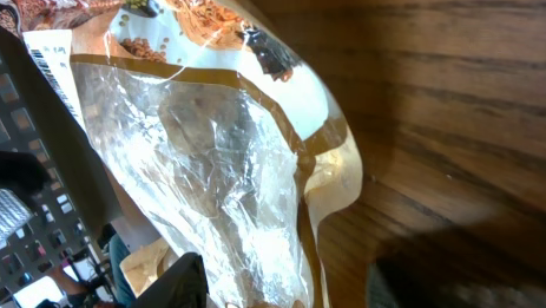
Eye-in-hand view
Please tell me the depth of pixel [323, 115] as seen from the camera. Give it in centimetres. Digits only.
7.4
Okay, pixel [14, 149] versus pixel [436, 205]: which one's closer to the camera?
pixel [436, 205]
Say whether pixel [132, 57] is located less than 23 centimeters from the camera that shot this. (yes/no)
Yes.
Find the real distance, not the image one, between pixel [132, 57] and pixel [14, 149]. Give it in centimetres. Digits only.
38.6
